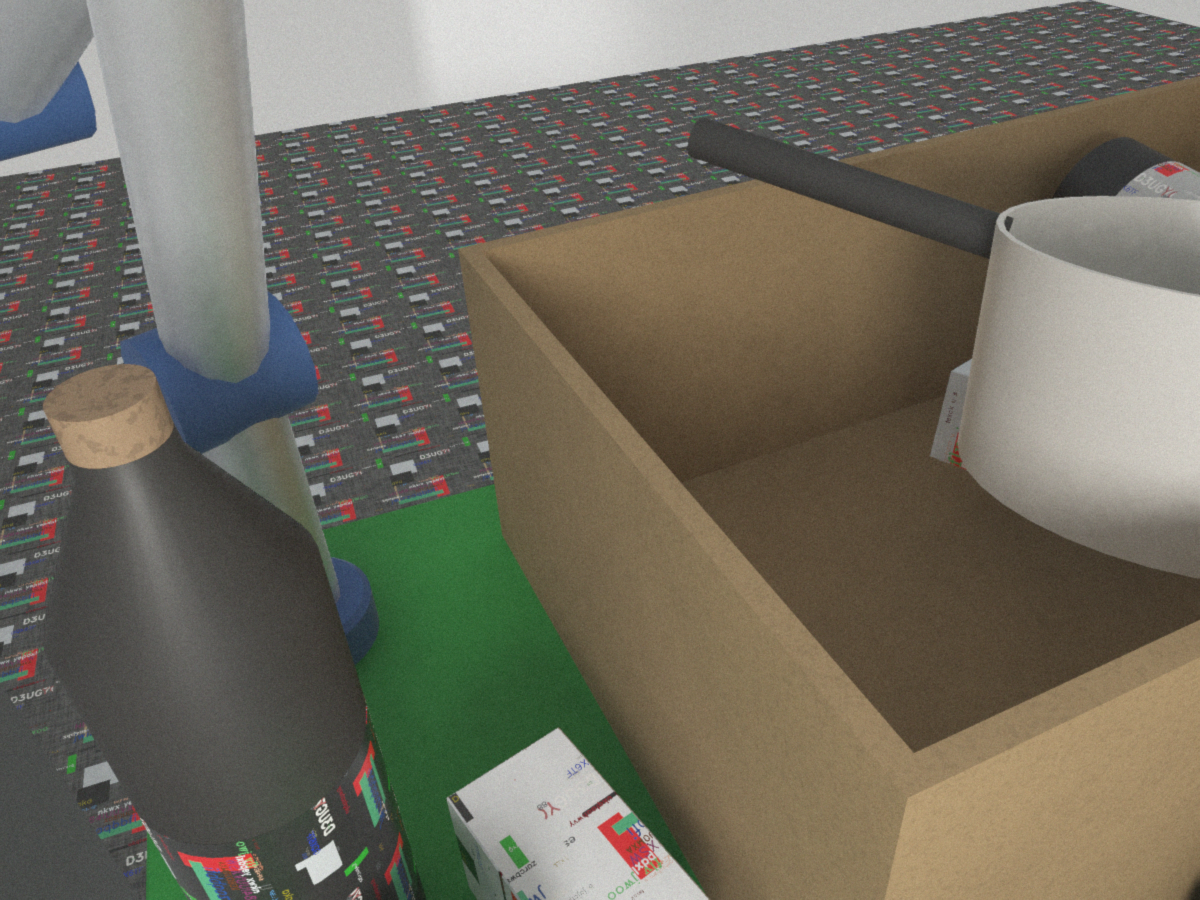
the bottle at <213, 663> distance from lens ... 28.8 cm
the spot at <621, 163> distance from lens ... 390.3 cm
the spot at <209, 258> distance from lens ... 40.4 cm
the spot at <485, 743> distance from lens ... 54.4 cm
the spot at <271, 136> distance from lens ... 443.9 cm
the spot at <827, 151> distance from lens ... 388.2 cm
